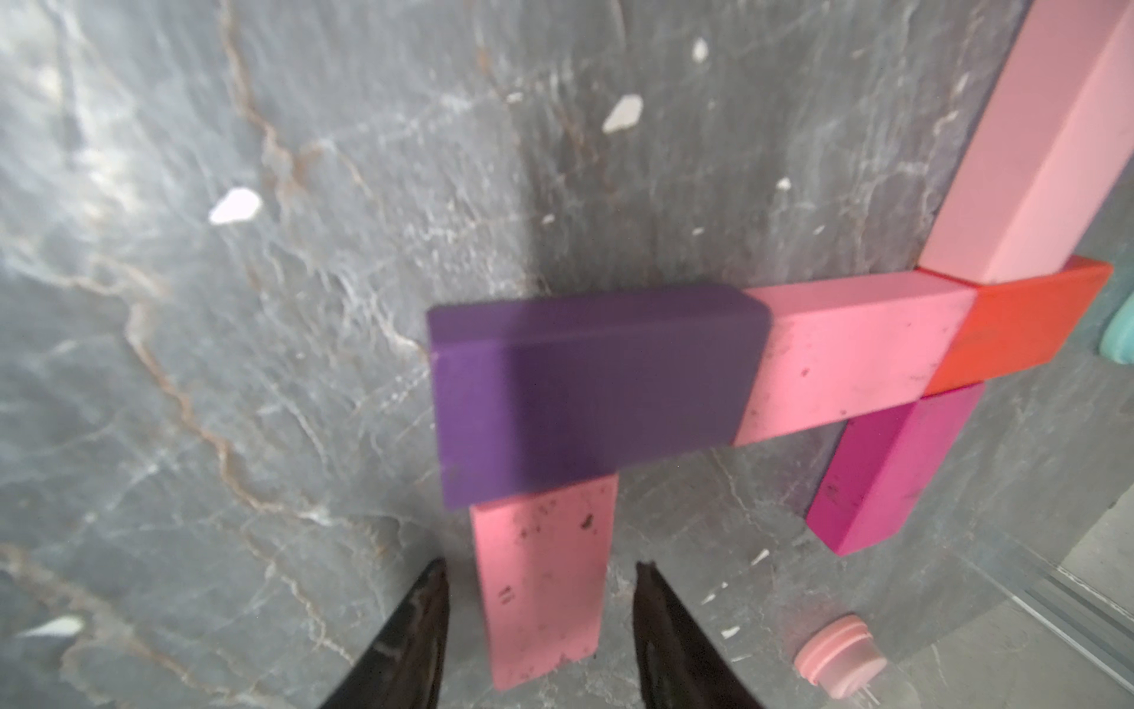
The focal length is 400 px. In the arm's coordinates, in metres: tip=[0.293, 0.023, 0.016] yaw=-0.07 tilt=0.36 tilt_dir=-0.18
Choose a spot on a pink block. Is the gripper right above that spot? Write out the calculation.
Pink block: pixel (543, 584)
Spot straight below the gripper: (548, 582)
Error right in the image: about -0.004 m
Error up in the image: about 0.010 m
Image right, in the arm's axes = (cos(yaw), sin(yaw)) = (cos(-0.07), sin(-0.07)) = (0.998, -0.070)
Image up, in the arm's axes = (-sin(yaw), cos(yaw)) = (0.070, 0.998)
Move = error right * image right + error up * image up = -0.004 * (0.998, -0.070) + 0.010 * (0.070, 0.998) = (-0.003, 0.010) m
Target = tip + move = (0.293, 0.023) + (-0.003, 0.010) = (0.290, 0.033) m
Length of the move = sqrt((-0.003)^2 + 0.010^2) = 0.010 m
Lined up (within 0.02 m)? 0.010 < 0.02, so yes
